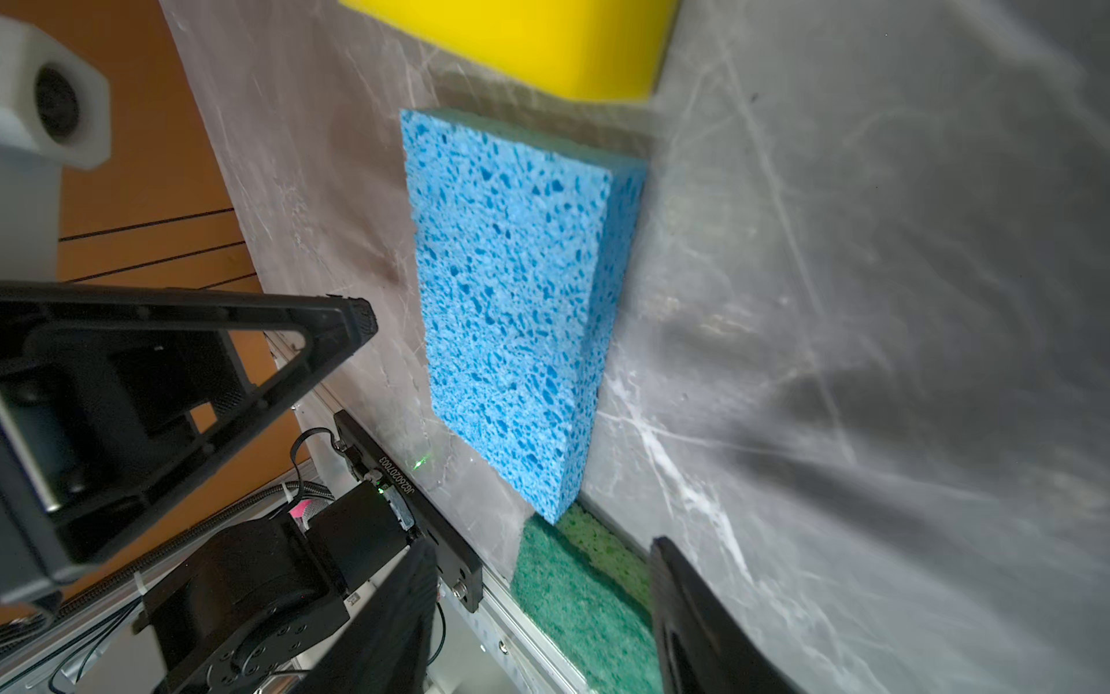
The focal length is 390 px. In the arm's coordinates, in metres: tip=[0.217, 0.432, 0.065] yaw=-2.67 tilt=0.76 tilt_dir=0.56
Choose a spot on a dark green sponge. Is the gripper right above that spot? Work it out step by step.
Dark green sponge: at (580, 579)
Spot straight below the gripper: (640, 444)
Offset right in the picture ≈ -0.005 m
Offset up in the picture ≈ -0.055 m
Picture right, in the arm's axes = (cos(yaw), sin(yaw)) = (cos(-2.67), sin(-2.67)) = (-0.891, -0.454)
Picture up, in the arm's axes = (-sin(yaw), cos(yaw)) = (0.454, -0.891)
Move = offset right * picture right + offset up * picture up = -0.005 * (-0.891, -0.454) + (-0.055) * (0.454, -0.891) = (-0.021, 0.051) m
New position = tip + move = (0.217, 0.432) + (-0.021, 0.051) = (0.196, 0.483) m
Length of the move = sqrt((-0.021)^2 + 0.051^2) = 0.055 m
Lined up (within 0.02 m)? 0.055 >= 0.02, so no
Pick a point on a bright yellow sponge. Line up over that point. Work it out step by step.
Bright yellow sponge: at (583, 49)
Spot straight below the gripper: (640, 444)
Offset right in the picture ≈ -0.009 m
Offset up in the picture ≈ 0.097 m
Picture right, in the arm's axes = (cos(yaw), sin(yaw)) = (cos(-2.67), sin(-2.67)) = (-0.891, -0.454)
Picture up, in the arm's axes = (-sin(yaw), cos(yaw)) = (0.454, -0.891)
Move = offset right * picture right + offset up * picture up = -0.009 * (-0.891, -0.454) + 0.097 * (0.454, -0.891) = (0.052, -0.082) m
New position = tip + move = (0.217, 0.432) + (0.052, -0.082) = (0.269, 0.350) m
Length of the move = sqrt(0.052^2 + (-0.082)^2) = 0.097 m
Lined up to begin with (within 0.02 m)? 0.097 >= 0.02, so no
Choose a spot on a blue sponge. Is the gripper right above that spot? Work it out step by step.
Blue sponge: at (526, 203)
Spot straight below the gripper: (640, 444)
Offset right in the picture ≈ -0.033 m
Offset up in the picture ≈ 0.068 m
Picture right, in the arm's axes = (cos(yaw), sin(yaw)) = (cos(-2.67), sin(-2.67)) = (-0.891, -0.454)
Picture up, in the arm's axes = (-sin(yaw), cos(yaw)) = (0.454, -0.891)
Move = offset right * picture right + offset up * picture up = -0.033 * (-0.891, -0.454) + 0.068 * (0.454, -0.891) = (0.060, -0.046) m
New position = tip + move = (0.217, 0.432) + (0.060, -0.046) = (0.277, 0.386) m
Length of the move = sqrt(0.060^2 + (-0.046)^2) = 0.076 m
Lined up (within 0.02 m)? 0.076 >= 0.02, so no
